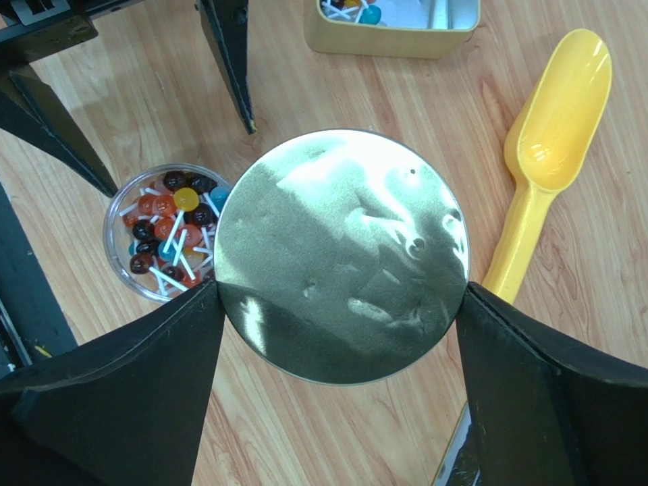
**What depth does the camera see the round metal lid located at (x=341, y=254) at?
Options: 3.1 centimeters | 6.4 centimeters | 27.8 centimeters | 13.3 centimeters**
13.3 centimeters

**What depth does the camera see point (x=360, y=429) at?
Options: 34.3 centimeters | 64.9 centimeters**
34.3 centimeters

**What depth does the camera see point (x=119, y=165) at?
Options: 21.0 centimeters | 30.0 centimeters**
30.0 centimeters

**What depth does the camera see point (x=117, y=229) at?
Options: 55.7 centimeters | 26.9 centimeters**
26.9 centimeters

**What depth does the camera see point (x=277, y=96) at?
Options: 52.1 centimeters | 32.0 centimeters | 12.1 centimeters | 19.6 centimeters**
32.0 centimeters

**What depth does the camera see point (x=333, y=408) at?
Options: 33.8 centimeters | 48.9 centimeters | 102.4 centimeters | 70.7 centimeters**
33.8 centimeters

